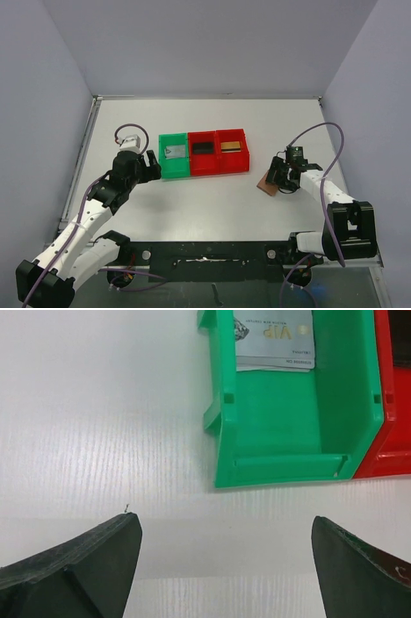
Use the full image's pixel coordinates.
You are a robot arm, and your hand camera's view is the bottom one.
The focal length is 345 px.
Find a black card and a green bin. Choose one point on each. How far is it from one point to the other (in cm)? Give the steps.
Black card: at (407, 336), depth ≈ 33.7 cm
Green bin: at (285, 458), depth ≈ 26.3 cm
Offset in the image plane ≈ 18.3 cm
Depth offset = 33.7 - 26.3 = 7.4 cm
Total distance = √(offset in the image plane² + depth offset²) = √(18.3² + 7.4²) = 19.7 cm
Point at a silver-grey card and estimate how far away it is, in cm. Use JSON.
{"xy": [273, 334], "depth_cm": 30.9}
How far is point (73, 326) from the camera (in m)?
0.274
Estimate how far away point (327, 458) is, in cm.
27.1
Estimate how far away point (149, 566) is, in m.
0.278
